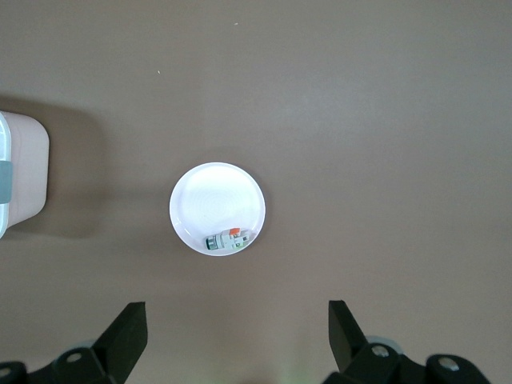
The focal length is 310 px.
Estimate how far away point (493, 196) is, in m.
0.61
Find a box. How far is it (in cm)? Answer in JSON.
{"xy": [21, 176], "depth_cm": 50.3}
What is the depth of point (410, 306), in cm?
64.3
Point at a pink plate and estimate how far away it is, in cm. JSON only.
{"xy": [215, 193], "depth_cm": 60.4}
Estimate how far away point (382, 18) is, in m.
0.56
